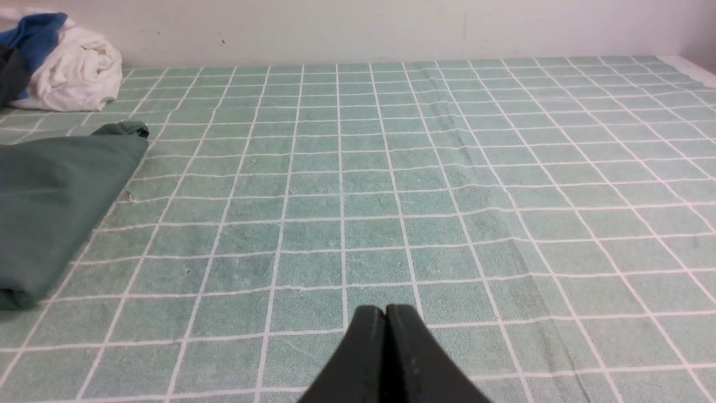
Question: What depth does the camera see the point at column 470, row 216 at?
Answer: 41.9 centimeters

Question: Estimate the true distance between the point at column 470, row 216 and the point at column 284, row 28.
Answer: 45.8 centimeters

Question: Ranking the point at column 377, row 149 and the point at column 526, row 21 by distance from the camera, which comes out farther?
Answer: the point at column 526, row 21

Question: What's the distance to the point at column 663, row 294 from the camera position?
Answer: 34.1 centimeters

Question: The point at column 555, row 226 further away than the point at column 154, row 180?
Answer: no

